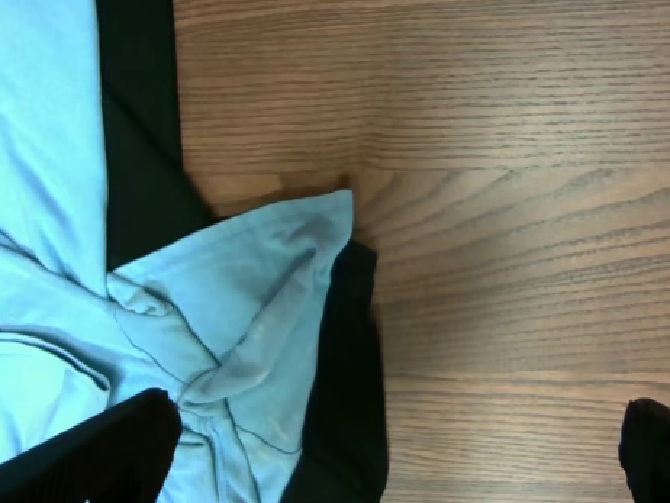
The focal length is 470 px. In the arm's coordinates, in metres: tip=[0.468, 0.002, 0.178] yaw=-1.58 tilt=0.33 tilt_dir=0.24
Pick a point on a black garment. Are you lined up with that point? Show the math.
Black garment: pixel (158, 212)
Going straight down, the gripper lands at: (425, 264)
Gap right in the picture ≈ -0.152 m
Gap up in the picture ≈ 0.029 m
Picture right, in the arm's axes = (cos(yaw), sin(yaw)) = (cos(-1.58), sin(-1.58)) = (-0.009, -1.000)
Picture up, in the arm's axes = (-sin(yaw), cos(yaw)) = (1.000, -0.009)
Move = gap right · picture right + gap up · picture up = -0.152 · (-0.009, -1.000) + 0.029 · (1.000, -0.009) = (0.030, 0.152) m
New position = tip + move = (0.468, 0.002) + (0.030, 0.152) = (0.498, 0.154) m
Length of the move = √(0.030² + 0.152²) = 0.155 m
Lined up (within 0.02 m)? 0.155 ≥ 0.02, so no
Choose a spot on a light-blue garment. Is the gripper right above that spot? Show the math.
Light-blue garment: pixel (65, 335)
Going straight down, the gripper lands at: (425, 264)
Gap right in the picture ≈ -0.215 m
Gap up in the picture ≈ -0.046 m
Picture right, in the arm's axes = (cos(yaw), sin(yaw)) = (cos(-1.58), sin(-1.58)) = (-0.009, -1.000)
Picture up, in the arm's axes = (-sin(yaw), cos(yaw)) = (1.000, -0.009)
Move = gap right · picture right + gap up · picture up = -0.215 · (-0.009, -1.000) + (-0.046) · (1.000, -0.009) = (-0.044, 0.215) m
New position = tip + move = (0.468, 0.002) + (-0.044, 0.215) = (0.424, 0.217) m
Length of the move = √((-0.044)² + 0.215²) = 0.219 m
Lined up (within 0.02 m)? 0.219 ≥ 0.02, so no
